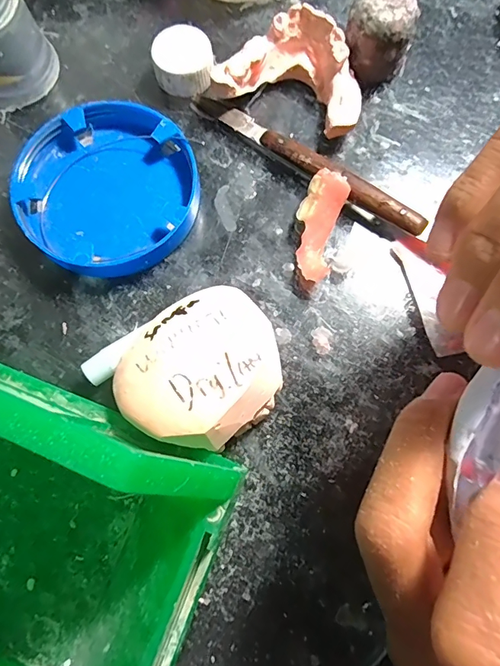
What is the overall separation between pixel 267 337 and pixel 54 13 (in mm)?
217

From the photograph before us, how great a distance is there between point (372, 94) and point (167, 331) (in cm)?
15.7

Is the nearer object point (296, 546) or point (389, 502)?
point (389, 502)

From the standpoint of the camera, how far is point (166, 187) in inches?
7.98

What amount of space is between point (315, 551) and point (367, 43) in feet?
0.716

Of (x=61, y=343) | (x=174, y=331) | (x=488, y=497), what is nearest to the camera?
(x=488, y=497)

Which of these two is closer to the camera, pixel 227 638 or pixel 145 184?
pixel 227 638

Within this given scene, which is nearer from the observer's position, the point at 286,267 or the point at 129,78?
the point at 286,267

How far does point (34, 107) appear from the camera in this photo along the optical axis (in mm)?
218

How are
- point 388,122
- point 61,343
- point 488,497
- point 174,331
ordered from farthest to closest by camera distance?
point 388,122, point 61,343, point 174,331, point 488,497

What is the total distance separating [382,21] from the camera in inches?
7.48

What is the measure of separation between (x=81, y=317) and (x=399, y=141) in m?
0.169

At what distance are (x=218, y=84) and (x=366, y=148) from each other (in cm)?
7.5

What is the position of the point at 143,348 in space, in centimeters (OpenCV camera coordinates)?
(-4.0, 0.6, 16.4)

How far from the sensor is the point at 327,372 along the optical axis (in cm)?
18.6

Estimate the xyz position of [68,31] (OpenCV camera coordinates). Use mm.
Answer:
(-95, -158, 229)

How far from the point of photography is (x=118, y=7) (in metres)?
0.233

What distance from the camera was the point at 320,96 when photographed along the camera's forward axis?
0.699ft

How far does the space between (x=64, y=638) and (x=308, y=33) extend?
0.269 metres

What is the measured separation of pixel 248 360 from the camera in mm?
155

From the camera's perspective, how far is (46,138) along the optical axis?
0.650 feet

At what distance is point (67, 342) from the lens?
188 mm

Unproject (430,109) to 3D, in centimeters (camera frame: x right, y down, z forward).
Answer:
(8.8, -11.0, 21.4)
